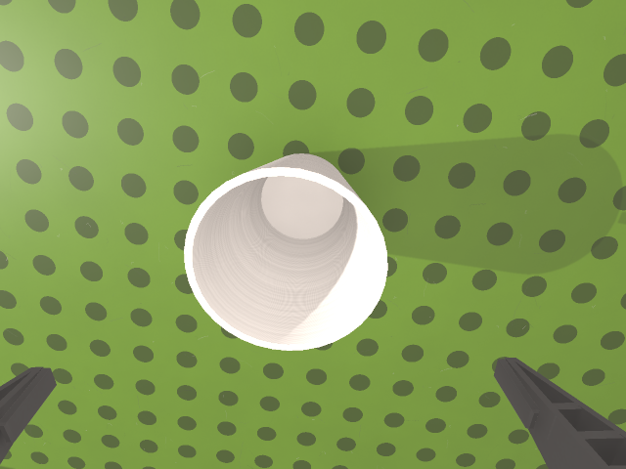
The cup @ (287, 255) has a depth from the camera of 21.2 cm.
The distance between the camera and the spot at (439, 342) comes out to 25.8 cm.
The distance between the camera and the spot at (551, 209) comes out to 22.0 cm.
The estimated depth of the spot at (50, 12) from the camera is 19.4 cm.
The distance between the camera and the spot at (351, 26) comes out to 19.0 cm.
